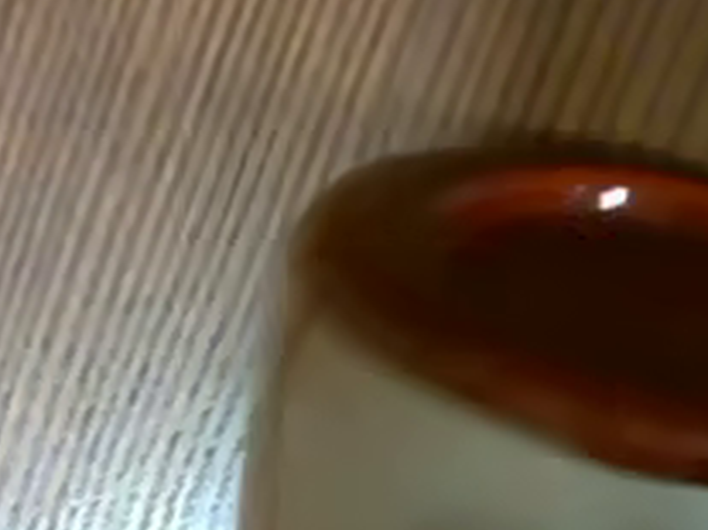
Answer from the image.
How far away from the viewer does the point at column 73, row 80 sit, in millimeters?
132 mm
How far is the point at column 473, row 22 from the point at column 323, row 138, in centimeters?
2.1 cm
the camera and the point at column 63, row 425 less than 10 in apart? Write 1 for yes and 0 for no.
1
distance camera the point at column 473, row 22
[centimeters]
11.8 cm
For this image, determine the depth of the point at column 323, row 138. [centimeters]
12.6 cm
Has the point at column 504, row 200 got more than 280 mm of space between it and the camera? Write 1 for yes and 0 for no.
0
